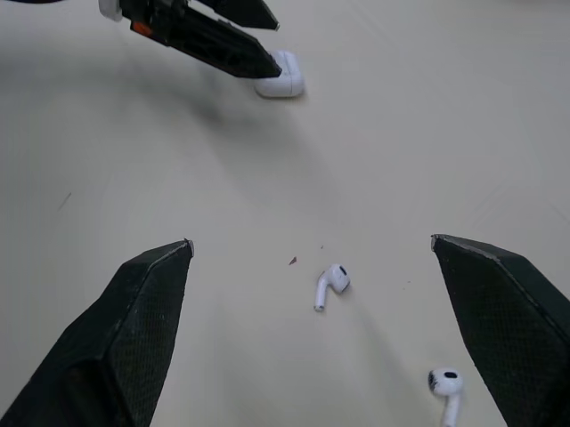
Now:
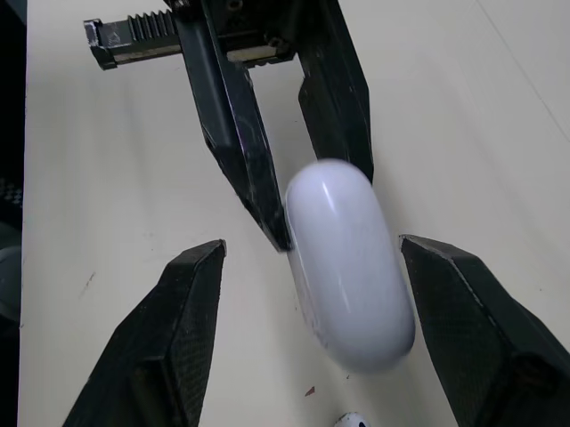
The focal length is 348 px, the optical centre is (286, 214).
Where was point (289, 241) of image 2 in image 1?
[272, 67]
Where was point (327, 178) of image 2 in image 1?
moved
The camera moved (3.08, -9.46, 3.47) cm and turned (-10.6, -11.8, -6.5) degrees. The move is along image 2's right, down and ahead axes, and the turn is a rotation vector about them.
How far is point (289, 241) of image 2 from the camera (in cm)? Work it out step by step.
Same point in image 1: (272, 67)
Lens distortion: small
Corrected for the turn = (272, 67) rotated by (10.6, 11.8, 6.5) degrees = (370, -17)
Shift in y = -17 - 241 = -258 px
Pixels from centre = -17 - 214 = -231 px
Depth = (focal length * move down - pixels from centre * move ahead) / shift = (348 * (-9.46) - (-231) * 3.47) / (-258) = (-3292.08 - (-801.57)) / (-258) = -2490.51 / (-258) = 9.7 cm
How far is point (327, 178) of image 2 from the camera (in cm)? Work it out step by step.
Same point in image 1: it moved, so can't triangulate
Estimated depth: about 8.9 cm
